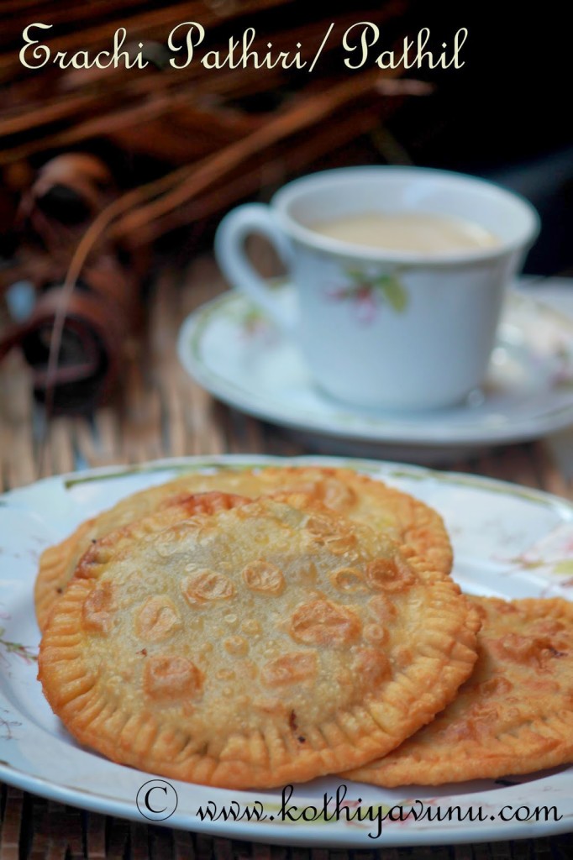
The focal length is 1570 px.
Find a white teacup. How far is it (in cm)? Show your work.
Position in the image: (386, 288)
Opposite edges: (215, 244), (499, 306)
Apparent size = sqrt((499 - 215)^2 + (306 - 244)^2) = 291 px
Physical size ≈ 9.3 cm
Depth = focal length * physical size / apparent size = 1570 * 9.3 / 291 = 50.2 cm
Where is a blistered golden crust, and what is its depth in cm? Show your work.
Position in the image: (253, 647)
Opposite edges: (39, 657), (473, 637)
Apparent size = sqrt((473 - 39)^2 + (657 - 637)^2) = 434 px
Physical size ≈ 9.9 cm
Depth = focal length * physical size / apparent size = 1570 * 9.9 / 434 = 35.8 cm
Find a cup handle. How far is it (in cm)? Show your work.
Position in the image: (242, 263)
Opposite edges: (239, 207), (283, 332)
Apparent size = sqrt((283 - 239)^2 + (332 - 207)^2) = 133 px
Physical size ≈ 4.6 cm
Depth = focal length * physical size / apparent size = 1570 * 4.6 / 133 = 54.3 cm
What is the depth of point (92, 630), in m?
0.362
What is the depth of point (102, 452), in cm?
50.1
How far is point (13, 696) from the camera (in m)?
0.364
